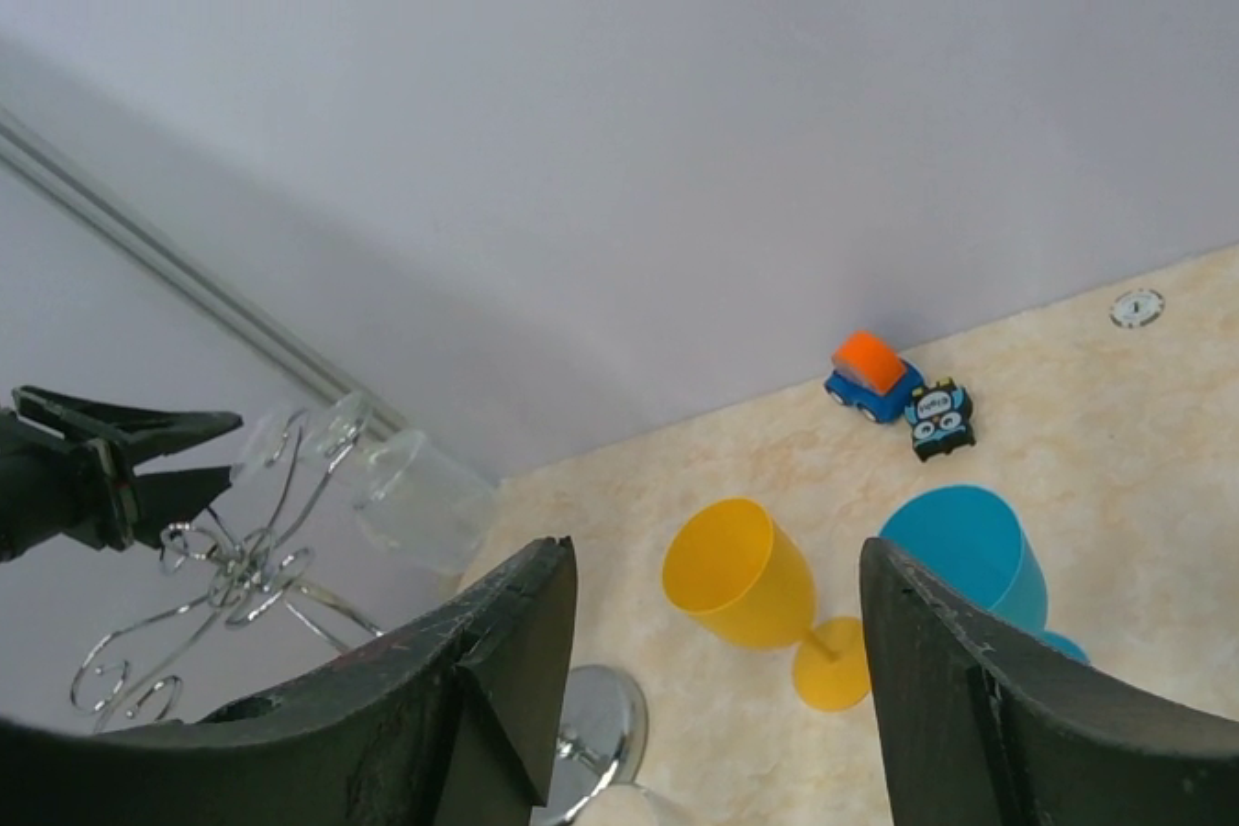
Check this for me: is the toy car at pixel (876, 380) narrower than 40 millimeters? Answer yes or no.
No.
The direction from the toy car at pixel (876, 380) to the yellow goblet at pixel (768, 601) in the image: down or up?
Down.
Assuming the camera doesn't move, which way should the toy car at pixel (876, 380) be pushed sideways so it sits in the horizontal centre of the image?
Left.
